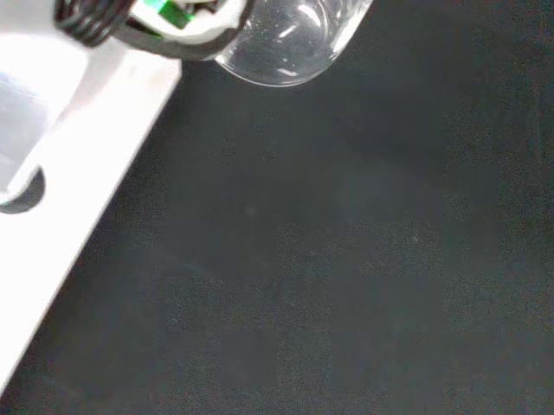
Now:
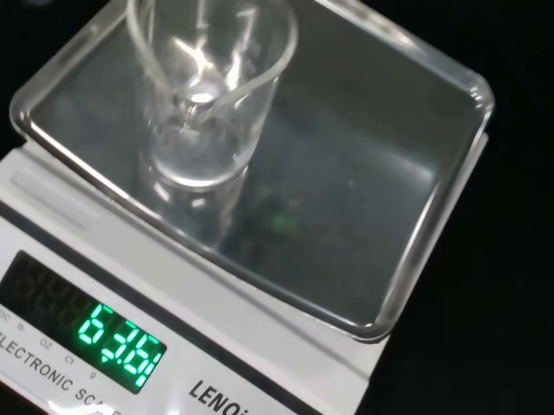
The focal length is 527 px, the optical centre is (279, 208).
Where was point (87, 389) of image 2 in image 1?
out of view
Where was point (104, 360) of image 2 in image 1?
out of view
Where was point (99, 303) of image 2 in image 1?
out of view
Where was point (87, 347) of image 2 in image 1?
out of view
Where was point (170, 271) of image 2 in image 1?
out of view
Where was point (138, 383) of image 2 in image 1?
out of view
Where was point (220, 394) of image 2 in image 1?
out of view
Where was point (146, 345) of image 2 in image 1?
out of view
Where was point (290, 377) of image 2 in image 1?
out of view
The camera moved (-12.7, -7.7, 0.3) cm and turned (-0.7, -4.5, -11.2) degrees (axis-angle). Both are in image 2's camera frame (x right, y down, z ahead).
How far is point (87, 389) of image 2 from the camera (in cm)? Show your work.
Same point in image 1: out of view, so can't triangulate
Estimated depth ≈ 22.7 cm
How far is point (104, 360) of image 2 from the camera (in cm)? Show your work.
Same point in image 1: out of view, so can't triangulate
Estimated depth ≈ 22.9 cm
